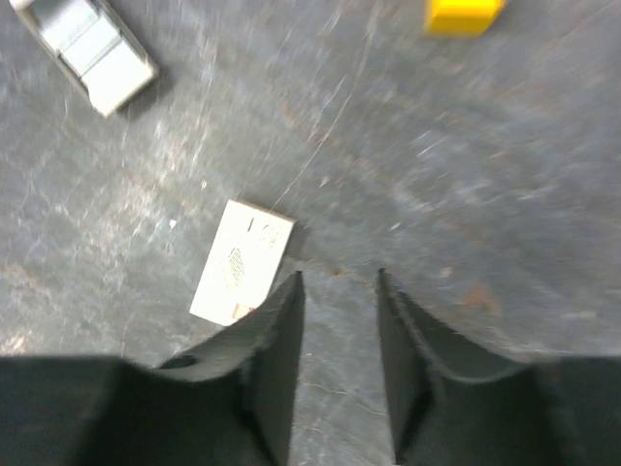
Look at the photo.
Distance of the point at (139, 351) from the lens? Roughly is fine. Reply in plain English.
I'd estimate 0.22m.
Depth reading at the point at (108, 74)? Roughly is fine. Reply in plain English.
That's 0.19m.
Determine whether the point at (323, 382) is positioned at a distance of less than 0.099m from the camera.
no
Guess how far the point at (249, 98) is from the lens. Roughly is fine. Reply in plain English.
The point at (249, 98) sits about 0.20m away.
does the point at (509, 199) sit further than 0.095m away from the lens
yes
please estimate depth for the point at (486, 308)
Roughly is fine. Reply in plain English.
0.20m from the camera.
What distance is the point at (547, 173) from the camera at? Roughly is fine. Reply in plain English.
Close to 0.19m.
